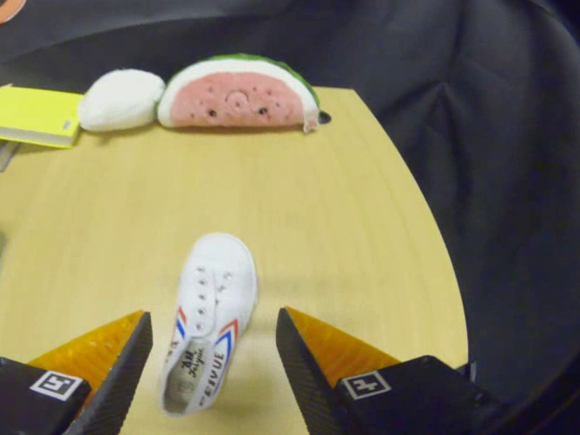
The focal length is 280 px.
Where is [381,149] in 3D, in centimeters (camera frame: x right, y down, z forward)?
(17.7, -13.8, 49.1)

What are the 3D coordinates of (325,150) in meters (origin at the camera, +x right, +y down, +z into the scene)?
(0.064, -0.128, 0.467)

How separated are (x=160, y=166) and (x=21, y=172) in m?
0.307

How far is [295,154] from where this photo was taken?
454mm

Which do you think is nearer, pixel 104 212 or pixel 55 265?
pixel 55 265

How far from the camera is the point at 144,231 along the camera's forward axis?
32.2cm

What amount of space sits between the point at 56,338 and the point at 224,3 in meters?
0.807

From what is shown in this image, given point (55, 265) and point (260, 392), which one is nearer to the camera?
point (260, 392)

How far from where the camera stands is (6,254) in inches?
9.66

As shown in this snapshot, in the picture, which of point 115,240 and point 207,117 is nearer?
point 115,240

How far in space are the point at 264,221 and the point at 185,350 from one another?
8.10 inches

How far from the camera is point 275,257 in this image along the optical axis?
326mm

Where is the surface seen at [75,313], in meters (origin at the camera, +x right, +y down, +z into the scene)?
(-0.233, 0.134, 0.232)

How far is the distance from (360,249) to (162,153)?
0.352 meters

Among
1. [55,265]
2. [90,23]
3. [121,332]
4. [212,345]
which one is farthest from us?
[90,23]

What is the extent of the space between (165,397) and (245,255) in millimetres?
181

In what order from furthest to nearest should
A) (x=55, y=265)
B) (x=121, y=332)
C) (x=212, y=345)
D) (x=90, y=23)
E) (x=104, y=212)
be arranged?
1. (x=90, y=23)
2. (x=104, y=212)
3. (x=55, y=265)
4. (x=212, y=345)
5. (x=121, y=332)

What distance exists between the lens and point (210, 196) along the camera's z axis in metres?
0.375

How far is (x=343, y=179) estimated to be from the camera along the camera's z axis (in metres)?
0.428

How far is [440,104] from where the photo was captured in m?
0.762

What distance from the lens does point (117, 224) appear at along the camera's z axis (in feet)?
1.052

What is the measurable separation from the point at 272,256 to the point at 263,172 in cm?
16.1

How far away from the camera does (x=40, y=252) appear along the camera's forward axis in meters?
0.266
